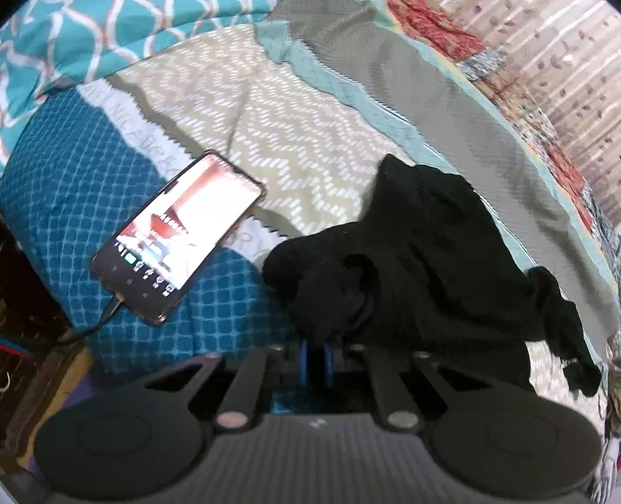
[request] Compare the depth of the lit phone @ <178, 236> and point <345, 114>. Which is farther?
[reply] point <345, 114>
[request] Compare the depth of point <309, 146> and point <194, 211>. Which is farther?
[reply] point <309, 146>
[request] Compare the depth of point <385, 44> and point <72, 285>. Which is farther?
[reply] point <385, 44>
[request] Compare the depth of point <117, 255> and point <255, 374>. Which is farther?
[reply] point <117, 255>
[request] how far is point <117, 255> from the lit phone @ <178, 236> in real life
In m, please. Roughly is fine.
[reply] 0.05
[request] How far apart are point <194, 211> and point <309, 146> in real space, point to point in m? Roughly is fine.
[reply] 0.16
